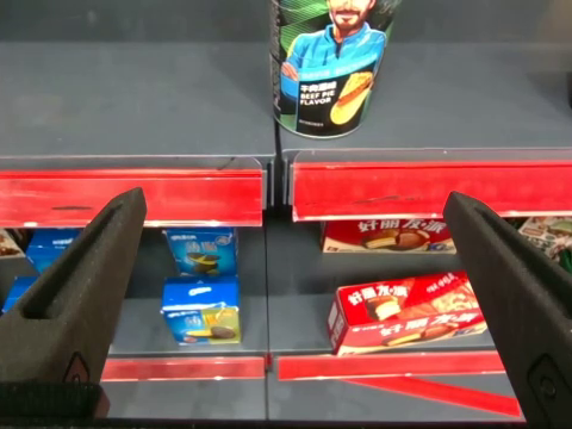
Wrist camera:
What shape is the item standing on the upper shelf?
Upright cylinder
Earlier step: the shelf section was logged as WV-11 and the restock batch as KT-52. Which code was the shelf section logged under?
The shelf section was logged as WV-11.
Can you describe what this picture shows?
A two-jawed gripper faces dark grey store shelves with red edge strips, holding a cylindrical container on top and blue and red snack boxes below.
For this image, determine the depth of the can near x=331, y=60. Answer in mm.
About 212 millimetres
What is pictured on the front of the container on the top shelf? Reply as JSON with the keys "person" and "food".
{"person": "bearded man in a blue top", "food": "a filled golden pastry or bread item"}
